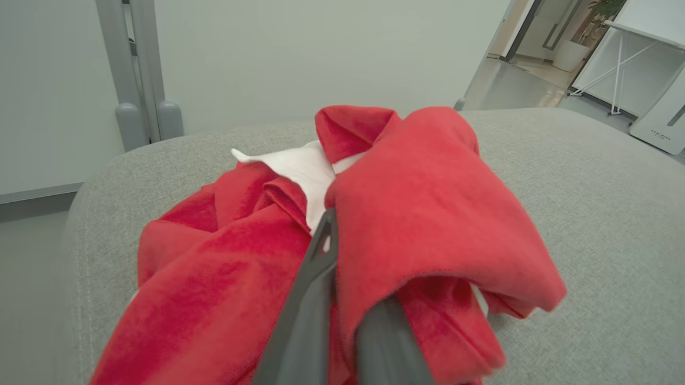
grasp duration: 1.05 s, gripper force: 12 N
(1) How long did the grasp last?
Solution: 1.05 s
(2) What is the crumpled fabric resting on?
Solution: The fabric is resting on a grey, textured surface with rounded corners.
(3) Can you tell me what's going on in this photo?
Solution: A dark gripper is holding a crumpled piece of red and white fabric over a grey, rounded surface in an indoor space with pale panels and a hallway behind.
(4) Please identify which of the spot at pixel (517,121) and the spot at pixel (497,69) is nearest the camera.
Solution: The spot at pixel (517,121) is closest.
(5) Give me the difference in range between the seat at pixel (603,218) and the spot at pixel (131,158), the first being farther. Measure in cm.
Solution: Estimated 5.4 cm.
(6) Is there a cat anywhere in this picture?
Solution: No, there is no cat in view.
